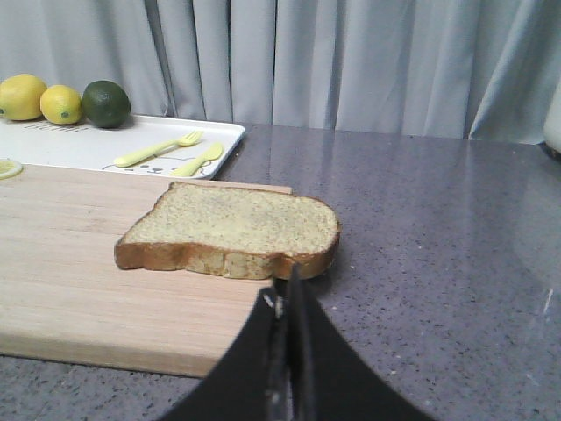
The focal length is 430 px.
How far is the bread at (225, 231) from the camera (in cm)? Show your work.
Real size: about 14.0 cm
Edges: (134, 224), (338, 240)
Size in pixels = sqrt((338 - 134)^2 + (240 - 224)^2) = 205 px
Depth = focal length * real size / size in pixels = 430 * 14.0 / 205 = 29.4 cm
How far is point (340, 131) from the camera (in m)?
0.755
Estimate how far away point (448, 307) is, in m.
0.287
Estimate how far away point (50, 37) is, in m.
0.750
